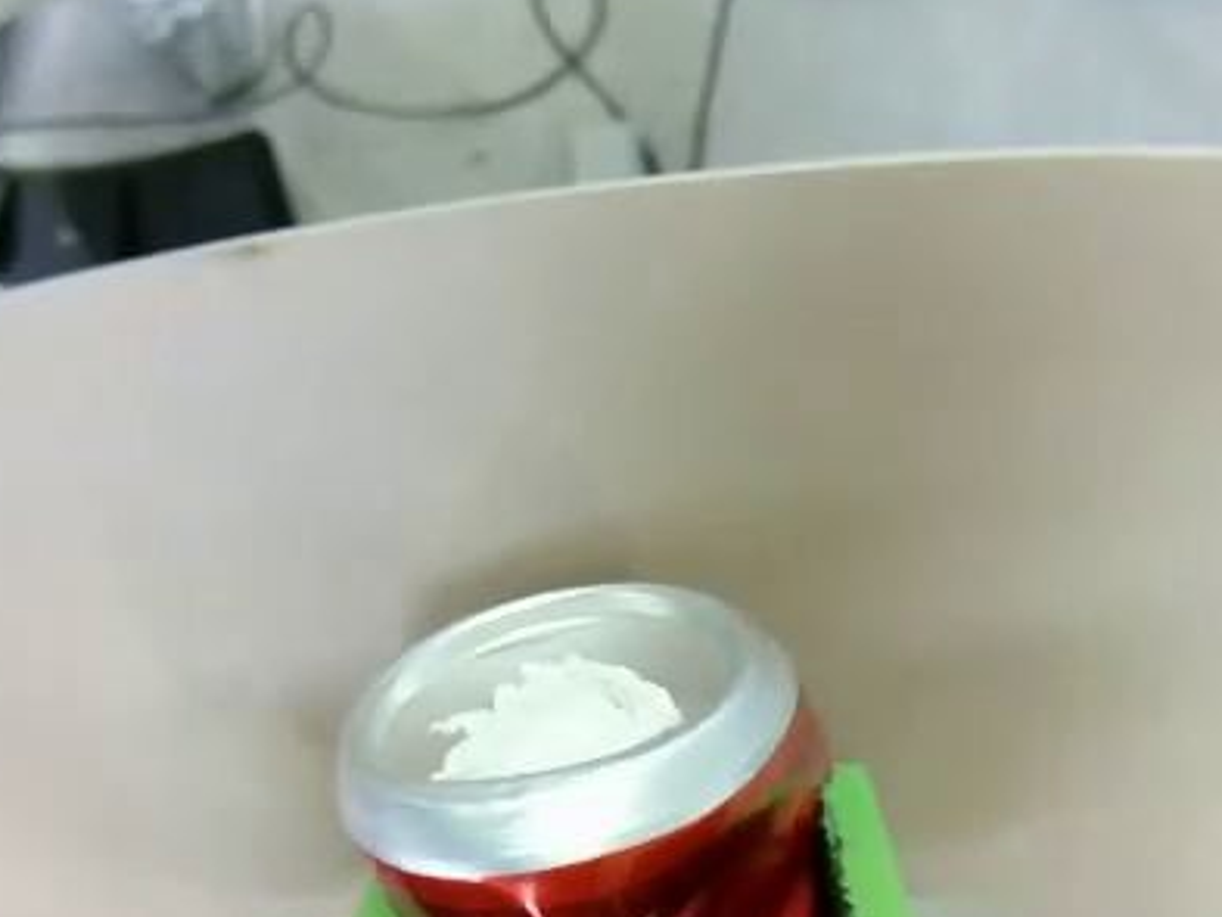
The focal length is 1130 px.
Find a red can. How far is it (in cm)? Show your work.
Pixel: (576, 750)
Edges: (399, 901), (813, 901)
Size in pixels = 813 - 399 = 414 px
True size ~ 4.5 cm
Distance = focal length * true size / size in pixels = 1130 * 4.5 / 414 = 12.3 cm
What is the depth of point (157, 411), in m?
0.123
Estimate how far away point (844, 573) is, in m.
0.134
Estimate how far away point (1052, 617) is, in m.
0.137
